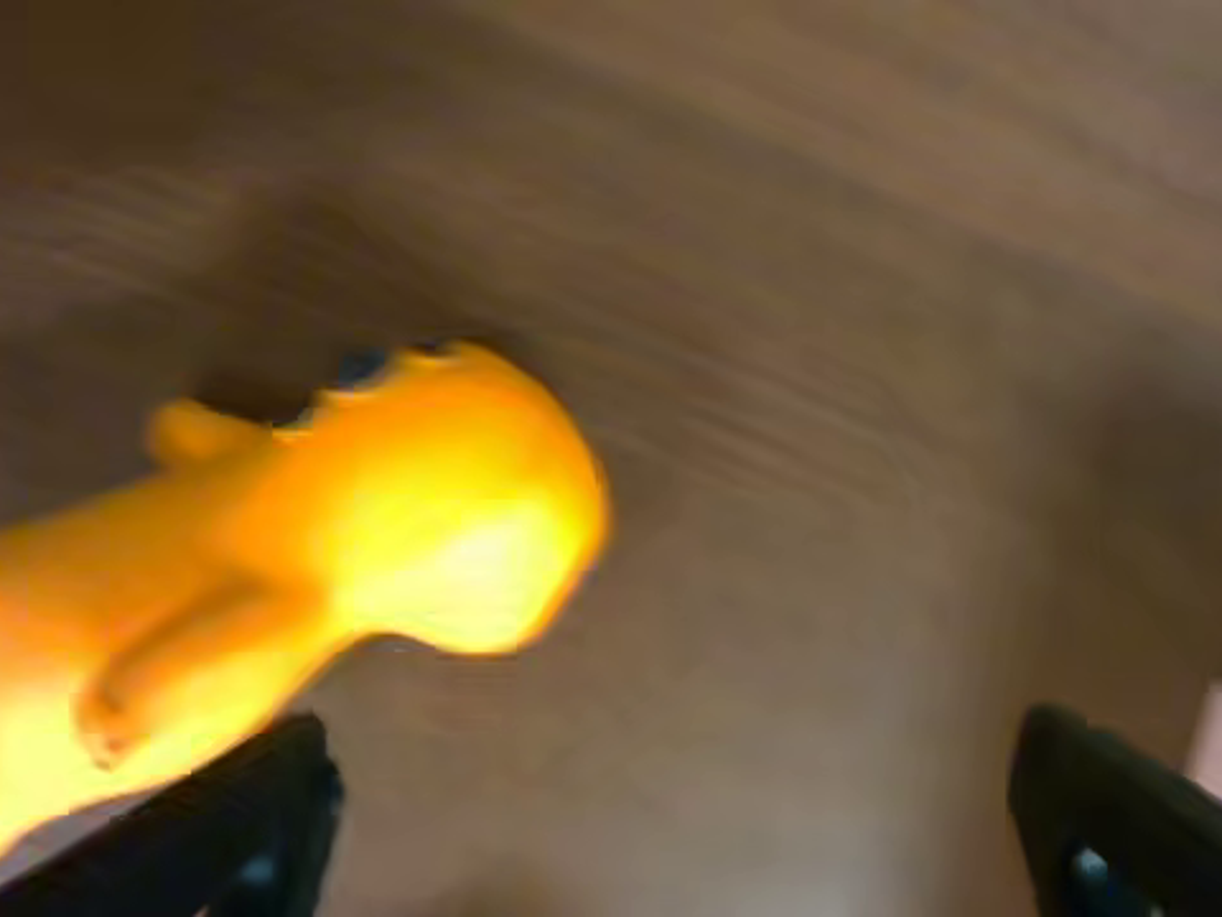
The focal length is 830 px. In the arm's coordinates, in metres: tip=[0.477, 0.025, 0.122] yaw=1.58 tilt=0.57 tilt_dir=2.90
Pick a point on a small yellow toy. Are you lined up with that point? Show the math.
Small yellow toy: pixel (110, 632)
Where the gripper would land: (598, 630)
Error right in the picture ~ -0.093 m
Error up in the picture ~ 0.006 m
Picture right, in the arm's axes = (cos(yaw), sin(yaw)) = (cos(1.58), sin(1.58)) = (-0.009, 1.000)
Picture up, in the arm's axes = (-sin(yaw), cos(yaw)) = (-1.000, -0.009)
Move = error right * picture right + error up * picture up = -0.093 * (-0.009, 1.000) + 0.006 * (-1.000, -0.009) = (-0.005, -0.093) m
New position = tip + move = (0.477, 0.025) + (-0.005, -0.093) = (0.472, -0.068) m
Distance to move = sqrt((-0.005)**2 + (-0.093)**2) = 0.093 m
Lined up (within 0.02 m)? 0.093 >= 0.02, so no
